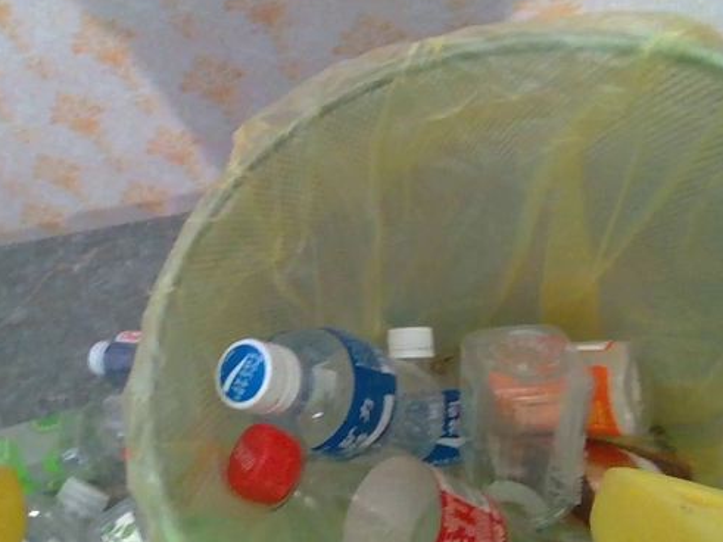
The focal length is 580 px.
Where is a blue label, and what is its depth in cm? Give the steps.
Location: (364, 426)
Endpoints: (350, 457), (362, 342)
Apparent size = sqrt((362 - 350)**2 + (457 - 342)**2) = 116 px
True size ~ 5.5 cm
Distance from the camera = focal length * true size / apparent size = 580 * 5.5 / 116 = 27.5 cm
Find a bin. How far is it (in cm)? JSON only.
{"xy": [567, 173], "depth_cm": 28.1}
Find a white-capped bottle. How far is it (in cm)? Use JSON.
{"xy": [348, 399], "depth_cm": 26.1}
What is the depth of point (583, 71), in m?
0.237
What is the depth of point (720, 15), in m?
0.432
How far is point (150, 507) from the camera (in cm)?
18.6
